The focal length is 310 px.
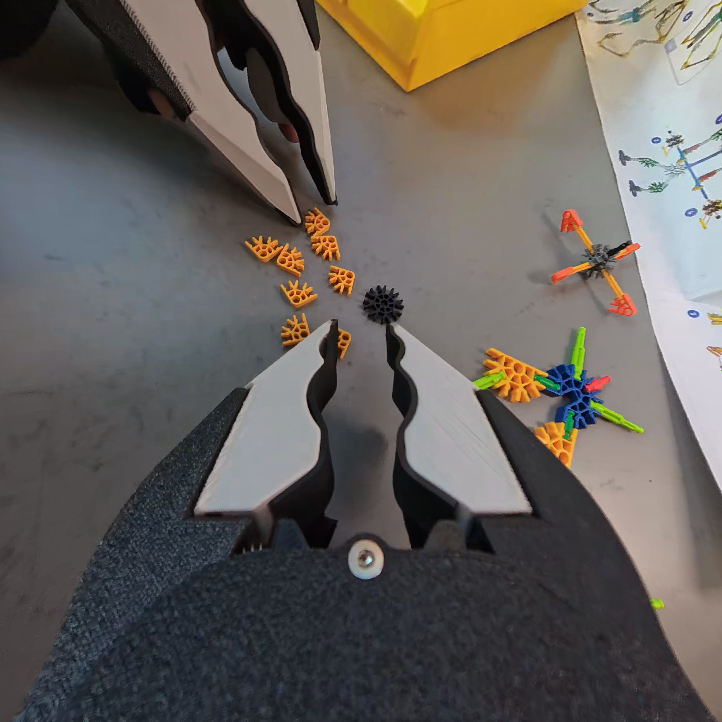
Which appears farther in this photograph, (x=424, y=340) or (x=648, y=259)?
(x=648, y=259)

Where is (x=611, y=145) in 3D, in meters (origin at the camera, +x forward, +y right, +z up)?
(0.260, 0.212, 0.183)

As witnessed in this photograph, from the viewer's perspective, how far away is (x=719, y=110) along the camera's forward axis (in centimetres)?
23.4

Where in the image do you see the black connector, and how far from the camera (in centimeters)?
[383, 304], 17.8 centimeters

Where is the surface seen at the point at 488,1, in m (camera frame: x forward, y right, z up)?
(0.202, 0.084, 0.236)

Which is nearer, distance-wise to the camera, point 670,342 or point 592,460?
point 592,460

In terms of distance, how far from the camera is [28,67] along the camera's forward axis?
0.575ft

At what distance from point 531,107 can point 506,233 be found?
0.135m

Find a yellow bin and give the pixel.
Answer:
(456, 36)

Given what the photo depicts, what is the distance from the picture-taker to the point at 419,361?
0.108 m

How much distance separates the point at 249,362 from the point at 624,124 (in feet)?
1.218

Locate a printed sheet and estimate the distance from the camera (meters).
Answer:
(677, 108), 0.259 meters

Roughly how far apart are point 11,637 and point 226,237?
0.183 meters

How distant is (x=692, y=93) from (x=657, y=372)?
0.246m

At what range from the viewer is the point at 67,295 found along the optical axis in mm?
147

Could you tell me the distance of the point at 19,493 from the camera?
12.4 centimetres

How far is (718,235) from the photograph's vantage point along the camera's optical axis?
221 mm

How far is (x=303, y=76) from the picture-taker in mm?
147

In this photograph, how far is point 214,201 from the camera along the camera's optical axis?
175 mm

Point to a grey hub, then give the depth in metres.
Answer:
(597, 261), 0.199 metres

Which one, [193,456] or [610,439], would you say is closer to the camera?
[193,456]
